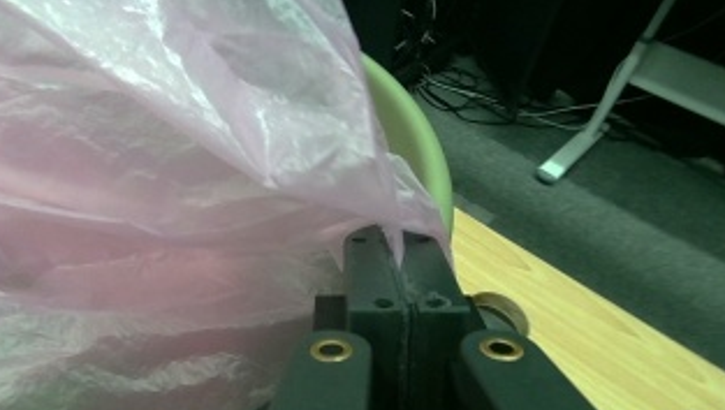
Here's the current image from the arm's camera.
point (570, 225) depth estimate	60.2 inches
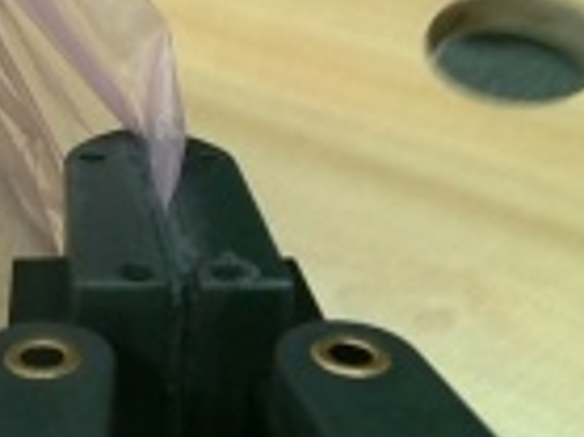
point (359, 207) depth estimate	10.2 inches
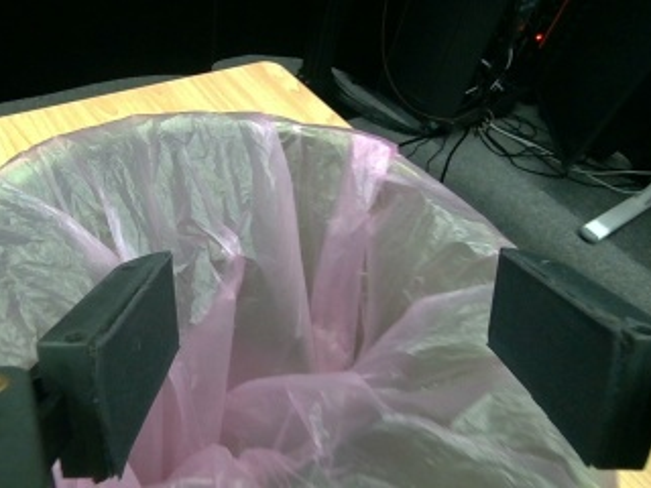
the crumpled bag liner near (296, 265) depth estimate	7.7 inches
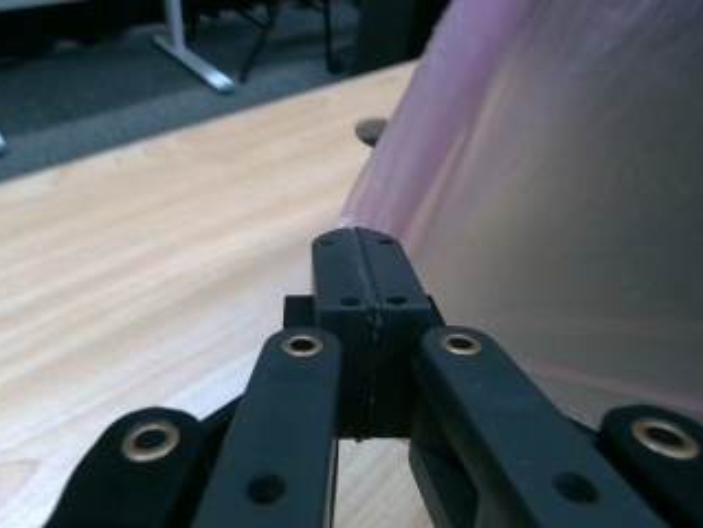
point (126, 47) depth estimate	73.2 inches
